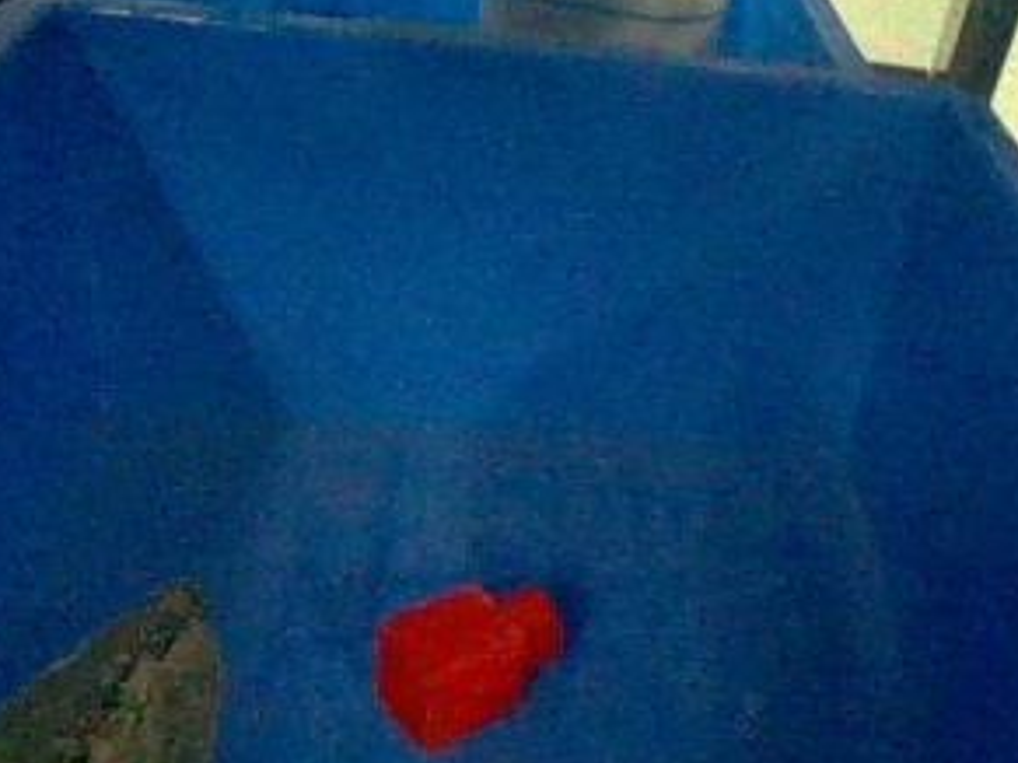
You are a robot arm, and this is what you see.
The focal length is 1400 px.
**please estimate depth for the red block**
17.2 inches.

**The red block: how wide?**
2.6 inches.

